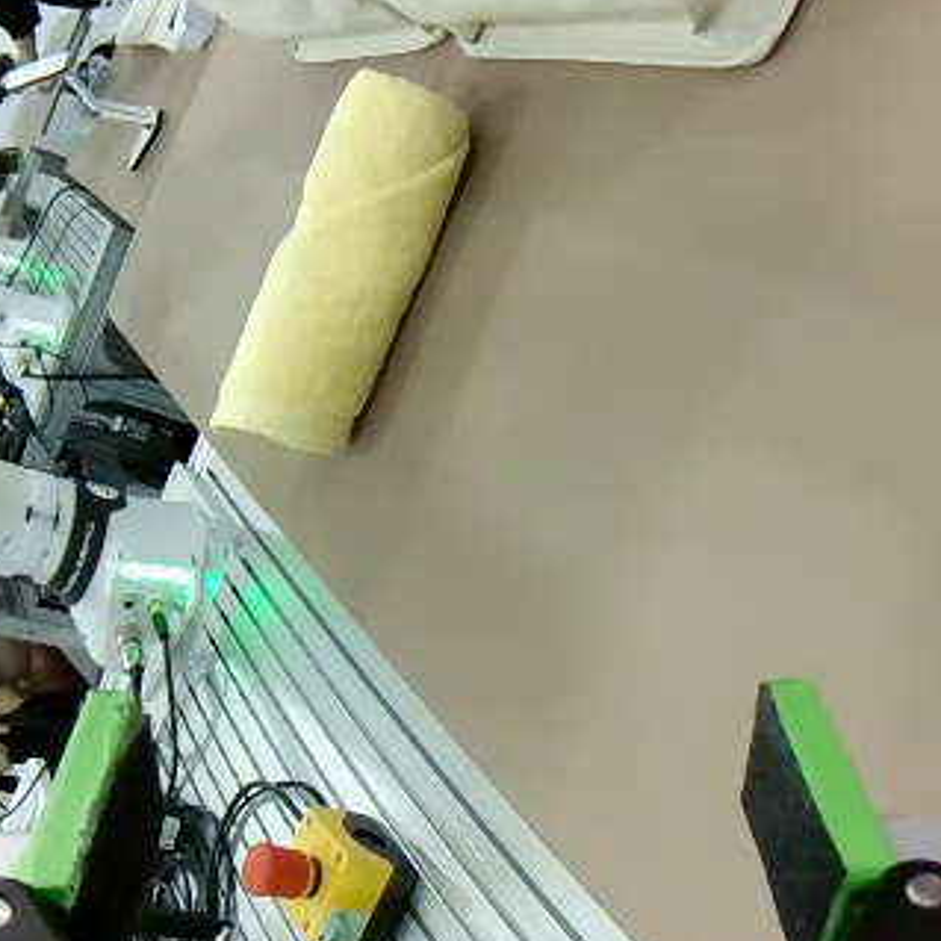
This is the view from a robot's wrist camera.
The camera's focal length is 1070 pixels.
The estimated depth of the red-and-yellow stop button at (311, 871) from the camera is 0.661 metres.
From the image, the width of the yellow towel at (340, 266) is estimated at 0.080 metres.
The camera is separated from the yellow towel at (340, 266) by 0.566 metres.
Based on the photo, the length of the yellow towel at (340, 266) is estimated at 0.211 metres.
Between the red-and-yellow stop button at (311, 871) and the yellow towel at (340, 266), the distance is 0.392 metres.
